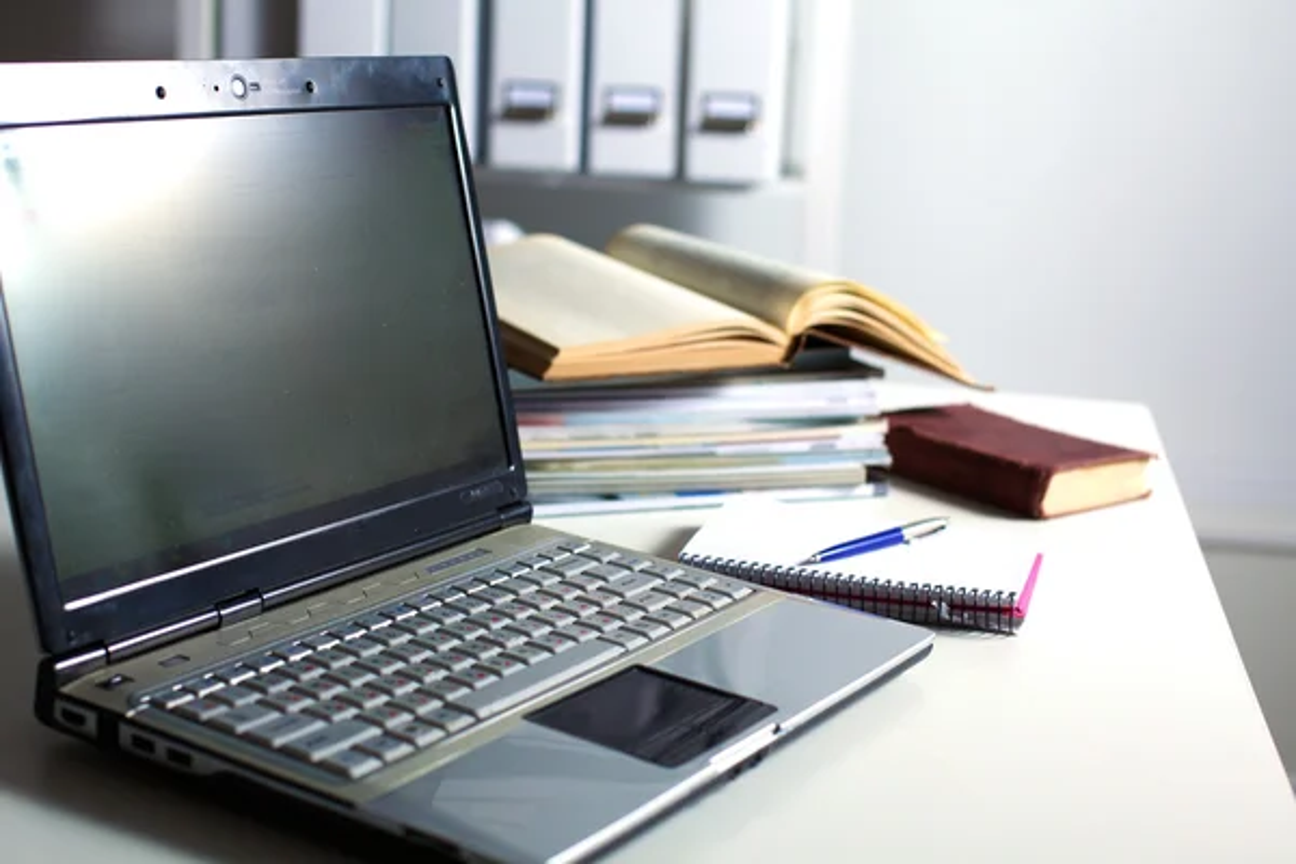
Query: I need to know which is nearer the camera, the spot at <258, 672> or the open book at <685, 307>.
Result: spot at <258, 672>
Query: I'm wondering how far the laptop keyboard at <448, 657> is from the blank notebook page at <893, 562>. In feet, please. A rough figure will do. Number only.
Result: 1
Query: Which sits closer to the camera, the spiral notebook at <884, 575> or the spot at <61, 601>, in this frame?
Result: spot at <61, 601>
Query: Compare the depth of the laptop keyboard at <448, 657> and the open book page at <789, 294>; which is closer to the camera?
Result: laptop keyboard
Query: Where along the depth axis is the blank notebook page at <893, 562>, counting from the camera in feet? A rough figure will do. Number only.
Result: 4
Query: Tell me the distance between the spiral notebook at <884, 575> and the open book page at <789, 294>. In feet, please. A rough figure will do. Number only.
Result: 1
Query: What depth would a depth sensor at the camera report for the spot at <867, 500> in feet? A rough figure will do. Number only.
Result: 5
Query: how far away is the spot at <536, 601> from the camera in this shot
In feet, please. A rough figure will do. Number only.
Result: 4
